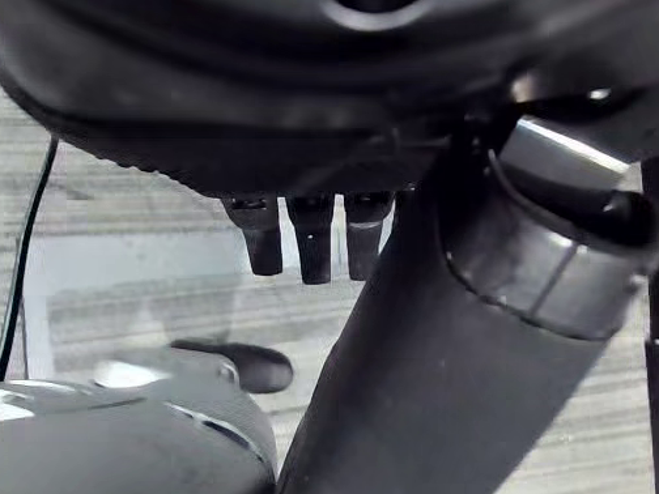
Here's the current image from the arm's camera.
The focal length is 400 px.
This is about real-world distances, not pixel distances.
Next, the distance between pixel (647, 408) and pixel (275, 167). Answer in a sentence.
The actual distance between pixel (647, 408) and pixel (275, 167) is close to 867 millimeters.
Depth to pixel (347, 116), please. Answer in a sentence.
The estimated depth of pixel (347, 116) from the camera is 56 millimeters.
I'm wondering how far pixel (288, 382) is from pixel (505, 461). Answer in a sentence.
Pixel (505, 461) and pixel (288, 382) are 569 millimeters apart.
Quick one: depth of pixel (288, 382)? Answer in a sentence.
Along the camera's viewing axis, pixel (288, 382) is 597 millimeters out.
What's the camera depth reading for pixel (647, 408)? Answer in a sentence.
The depth of pixel (647, 408) is 652 millimeters.
Camera distance of pixel (304, 356)? Answer in a sentence.
The distance from the camera to pixel (304, 356) is 611 millimeters.
distance camera pixel (345, 147)
Answer in a sentence.
The photo places pixel (345, 147) at a depth of 63 millimeters.
